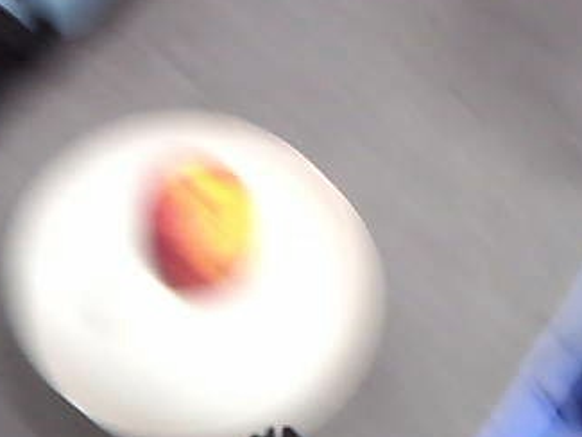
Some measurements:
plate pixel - (138, 364)
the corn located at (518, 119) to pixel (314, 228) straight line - no corn visible
